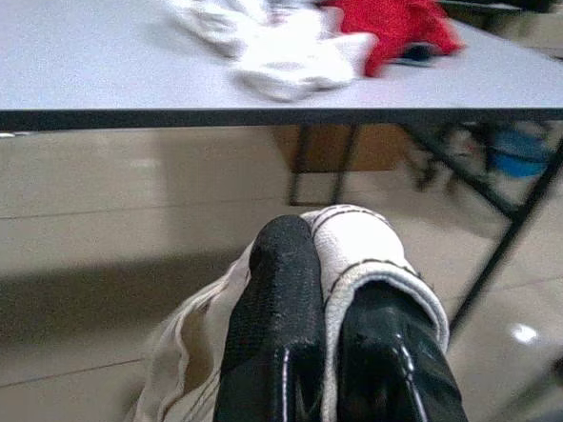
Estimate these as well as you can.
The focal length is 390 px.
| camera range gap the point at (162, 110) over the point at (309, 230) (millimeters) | 219 |
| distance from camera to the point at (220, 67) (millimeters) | 381 |
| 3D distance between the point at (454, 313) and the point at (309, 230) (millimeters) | 788 |
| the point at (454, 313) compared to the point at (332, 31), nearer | point at (332, 31) |
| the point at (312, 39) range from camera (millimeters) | 437 |
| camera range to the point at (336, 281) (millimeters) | 67 |
